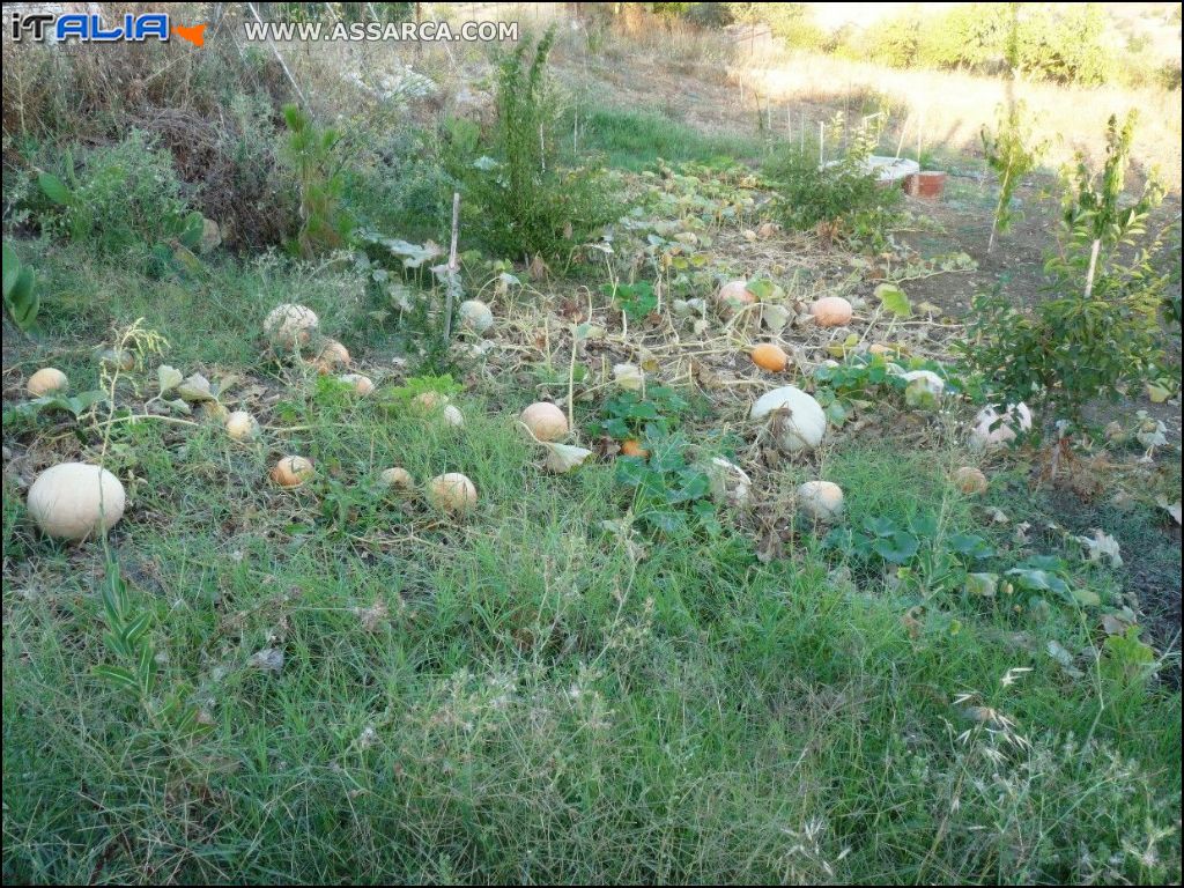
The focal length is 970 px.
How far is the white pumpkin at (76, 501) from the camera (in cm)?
249.6
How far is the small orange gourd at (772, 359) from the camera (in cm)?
391.2
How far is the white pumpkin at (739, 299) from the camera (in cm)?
441.4
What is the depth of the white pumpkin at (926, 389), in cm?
351.8
